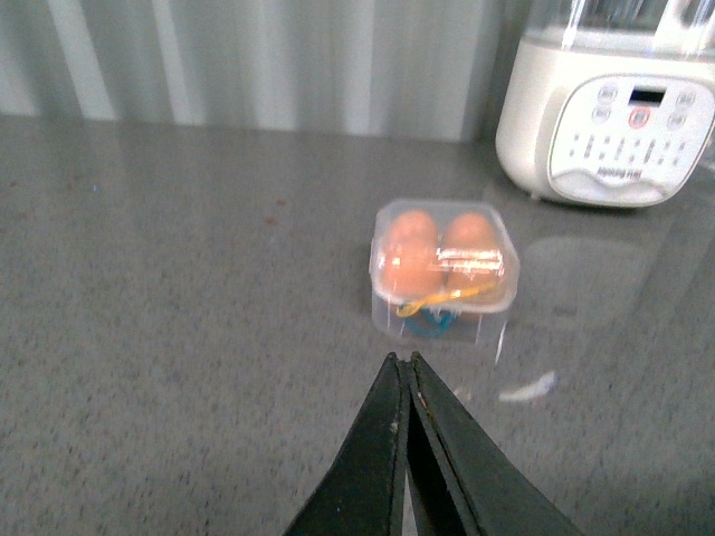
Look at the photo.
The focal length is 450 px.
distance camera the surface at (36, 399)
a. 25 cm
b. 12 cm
a. 25 cm
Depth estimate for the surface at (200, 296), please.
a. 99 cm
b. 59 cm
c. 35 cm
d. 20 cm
c. 35 cm
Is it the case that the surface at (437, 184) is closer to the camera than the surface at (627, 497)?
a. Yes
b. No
b. No
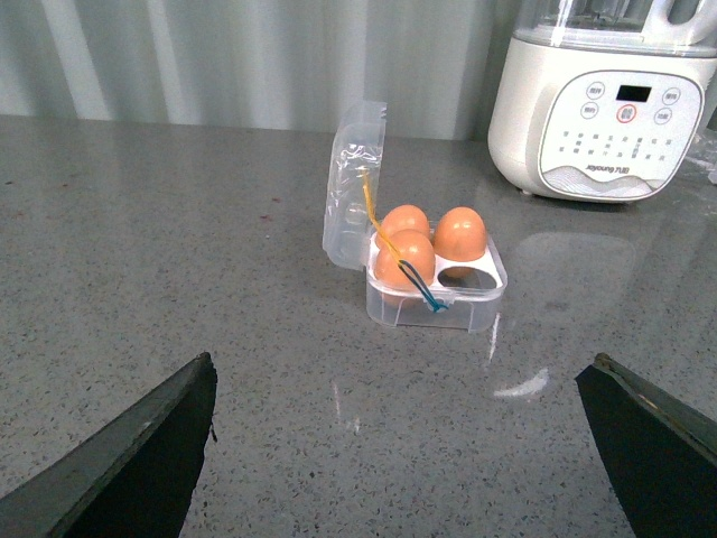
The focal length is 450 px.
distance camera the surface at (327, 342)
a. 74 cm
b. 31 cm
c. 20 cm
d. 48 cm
b. 31 cm
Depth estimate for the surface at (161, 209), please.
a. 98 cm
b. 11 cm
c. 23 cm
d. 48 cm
d. 48 cm
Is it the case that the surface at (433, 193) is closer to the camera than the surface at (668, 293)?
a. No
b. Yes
a. No
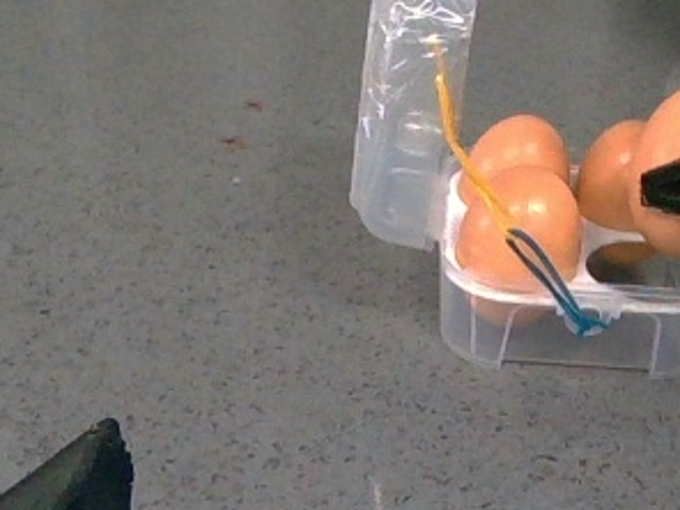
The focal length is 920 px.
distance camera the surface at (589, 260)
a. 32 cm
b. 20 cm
a. 32 cm
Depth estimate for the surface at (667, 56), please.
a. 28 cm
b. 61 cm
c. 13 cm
b. 61 cm
